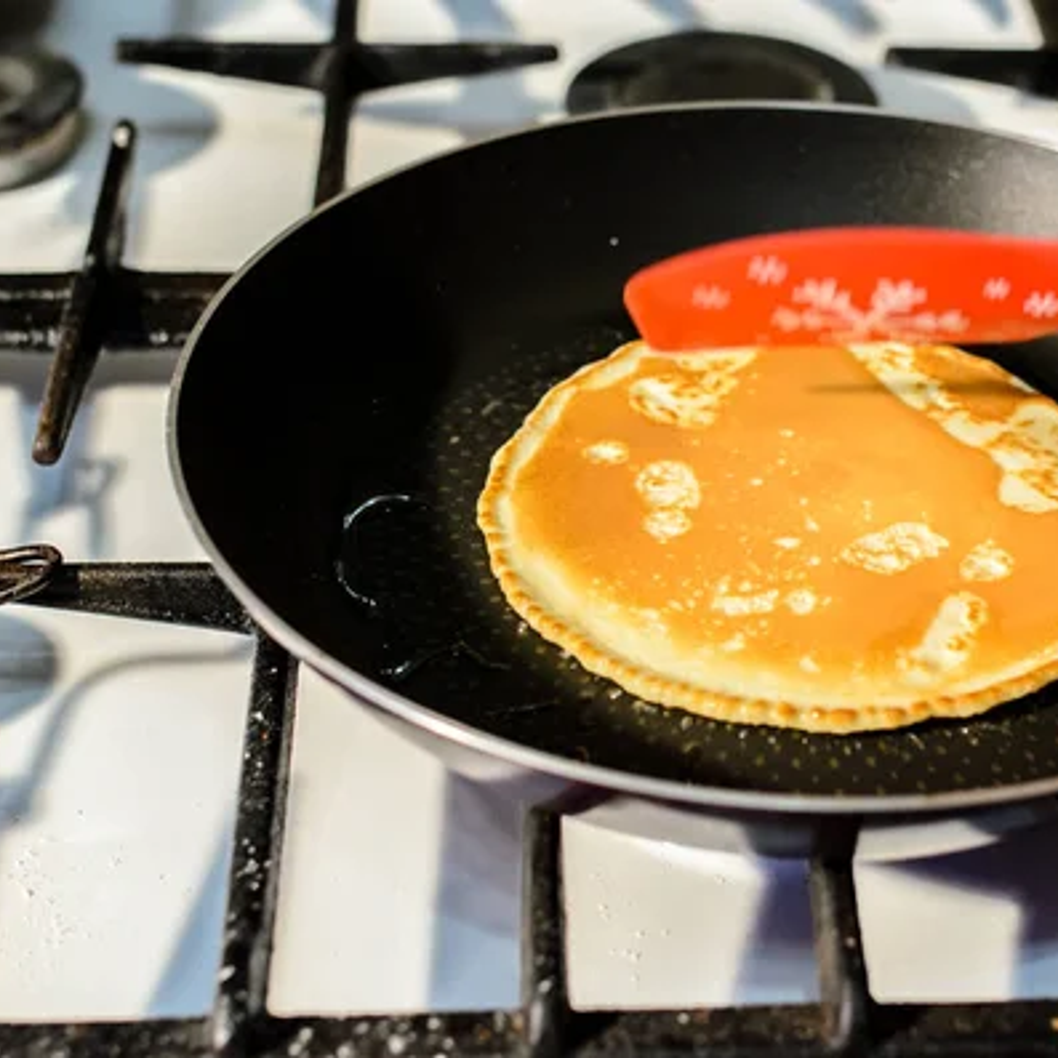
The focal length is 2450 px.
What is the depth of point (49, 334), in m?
0.531
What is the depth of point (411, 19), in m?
0.659
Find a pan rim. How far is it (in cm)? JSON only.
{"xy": [752, 795], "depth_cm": 41.3}
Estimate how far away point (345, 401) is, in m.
0.541
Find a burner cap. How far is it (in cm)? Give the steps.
Pixel: (712, 73)
Edge pixels: (574, 78), (856, 73)
Apparent size = sqrt((856 - 574)^2 + (78 - 73)^2) = 282 px
True size ≈ 7.3 cm
Distance = focal length * true size / apparent size = 2450 * 7.3 / 282 = 63.4 cm
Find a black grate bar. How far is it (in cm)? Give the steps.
Pixel: (313, 70)
Edge pixels: (115, 54), (552, 59)
Apparent size = sqrt((552 - 115)^2 + (59 - 54)^2) = 437 px
True size ≈ 10.9 cm
Distance = focal length * true size / apparent size = 2450 * 10.9 / 437 = 61.1 cm
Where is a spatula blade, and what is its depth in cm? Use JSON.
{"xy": [891, 291], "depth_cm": 49.3}
